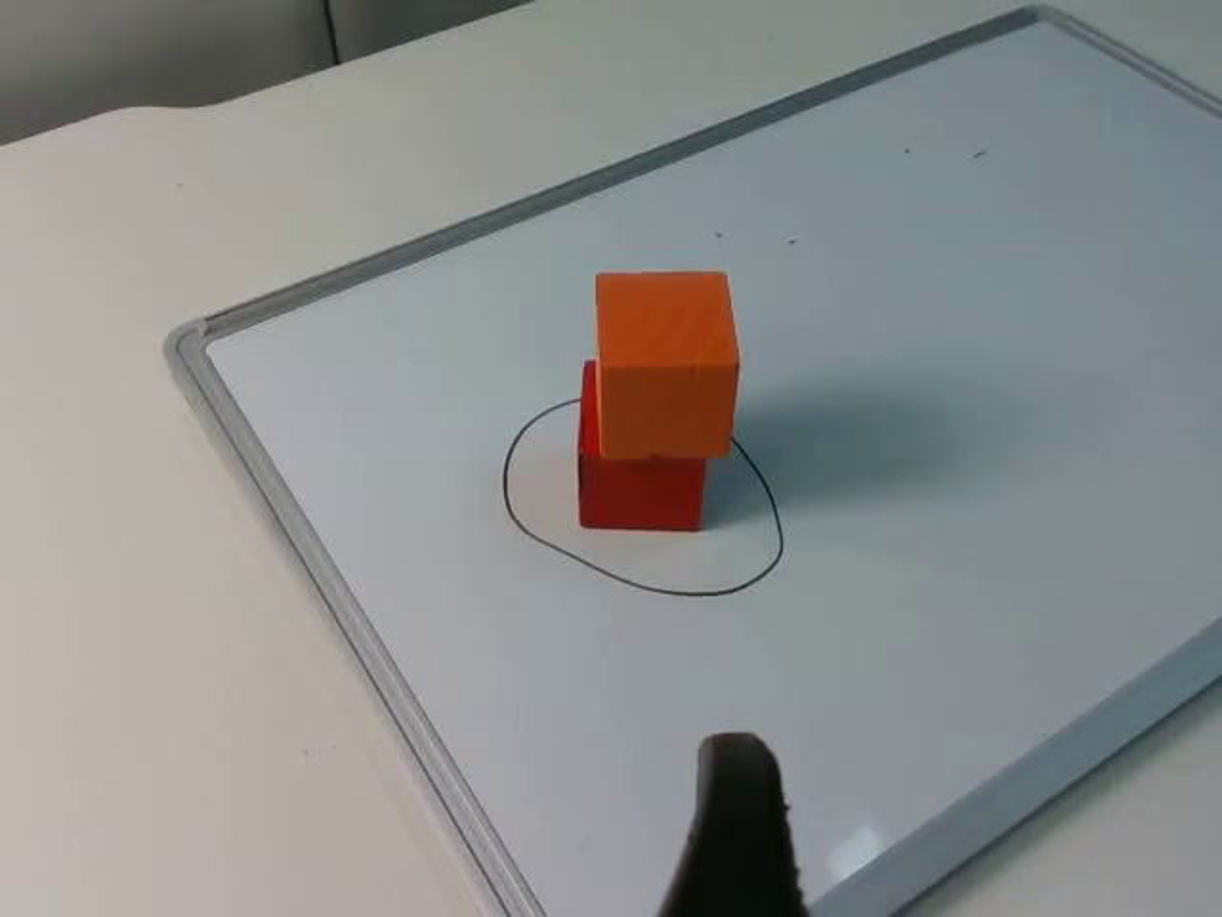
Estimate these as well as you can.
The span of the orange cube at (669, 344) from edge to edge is 4.8 cm.
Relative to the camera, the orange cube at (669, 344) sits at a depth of 40.8 cm.
